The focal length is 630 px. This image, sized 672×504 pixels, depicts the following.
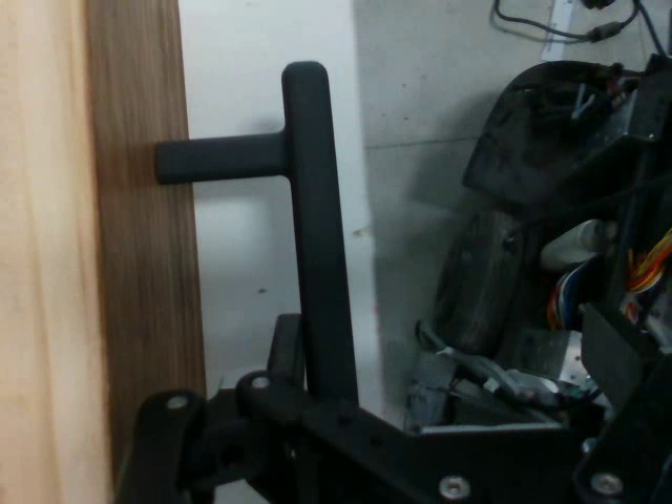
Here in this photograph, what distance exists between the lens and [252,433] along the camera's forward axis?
129 mm

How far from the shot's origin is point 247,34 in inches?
14.44

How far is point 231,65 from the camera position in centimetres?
36.3

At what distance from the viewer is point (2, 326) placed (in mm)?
111

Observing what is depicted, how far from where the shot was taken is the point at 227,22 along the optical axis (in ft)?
1.202

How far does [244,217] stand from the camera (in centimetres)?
35.4
